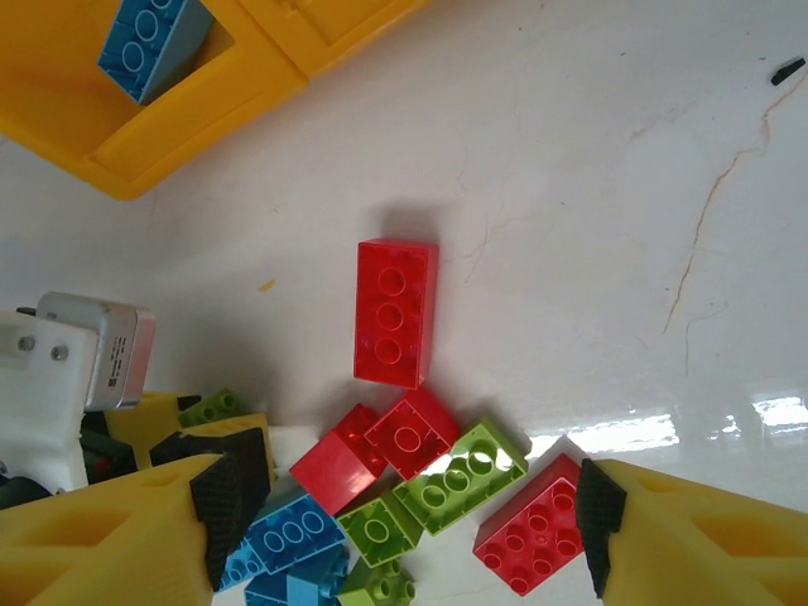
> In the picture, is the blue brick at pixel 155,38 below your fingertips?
no
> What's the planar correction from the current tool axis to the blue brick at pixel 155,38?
left: 0.113 m, up: 0.079 m
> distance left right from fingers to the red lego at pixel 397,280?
left: 0.005 m
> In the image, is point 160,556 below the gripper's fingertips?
yes
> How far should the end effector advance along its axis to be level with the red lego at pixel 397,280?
around 0.128 m
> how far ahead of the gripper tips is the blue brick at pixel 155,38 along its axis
around 0.180 m
